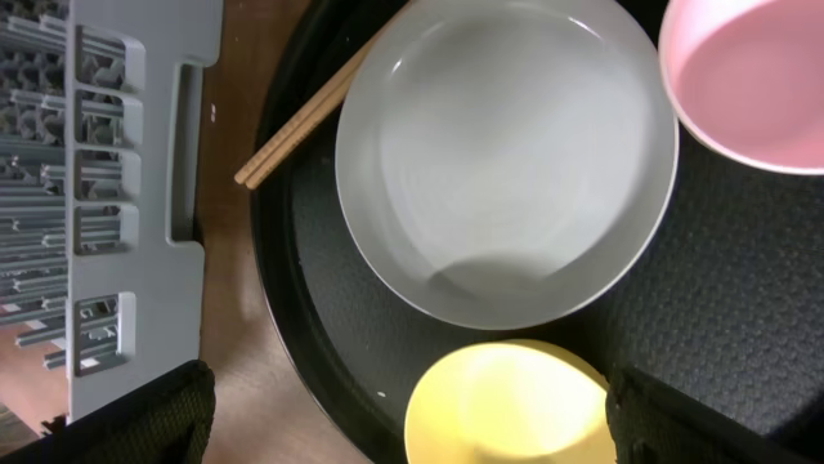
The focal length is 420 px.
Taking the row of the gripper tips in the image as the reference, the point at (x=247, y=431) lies below it.
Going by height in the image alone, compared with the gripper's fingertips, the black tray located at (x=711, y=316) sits higher.
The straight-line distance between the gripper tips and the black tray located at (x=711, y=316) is 17.5 cm.
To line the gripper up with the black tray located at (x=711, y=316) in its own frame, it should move 14.3 cm to the right and 4.6 cm down.
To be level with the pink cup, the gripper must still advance 12.5 cm.
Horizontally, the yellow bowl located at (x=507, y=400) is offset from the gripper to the right.
